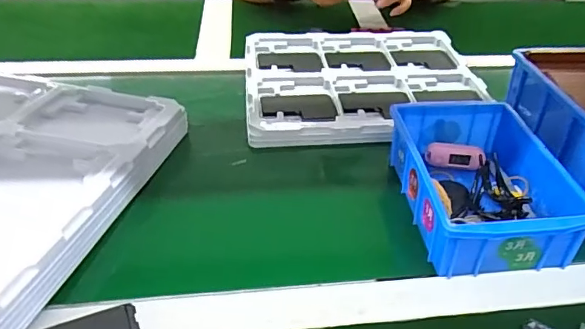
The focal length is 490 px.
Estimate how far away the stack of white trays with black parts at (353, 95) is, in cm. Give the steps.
Opposite edges: (244, 92), (486, 85)
Real size ≈ 33.4 cm
Size in the image = √((486 − 244)² + (92 − 85)²) = 242 px
Distance from the camera = focal length × real size / size in the image = 490 × 33.4 / 242 = 67.6 cm
